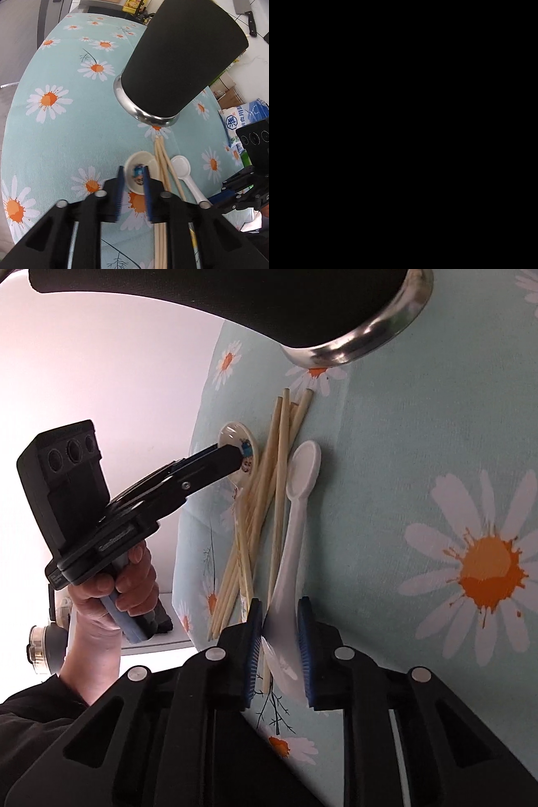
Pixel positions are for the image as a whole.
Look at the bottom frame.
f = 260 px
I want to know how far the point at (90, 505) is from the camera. 16.1 cm.
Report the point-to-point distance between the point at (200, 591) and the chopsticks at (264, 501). 13.7 cm.
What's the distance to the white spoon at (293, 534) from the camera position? 11.9 cm.
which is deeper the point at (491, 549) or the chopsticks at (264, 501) The chopsticks at (264, 501).
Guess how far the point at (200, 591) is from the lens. 24.8 cm.
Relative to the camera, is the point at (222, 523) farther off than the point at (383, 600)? Yes.
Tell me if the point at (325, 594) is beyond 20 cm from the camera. No.
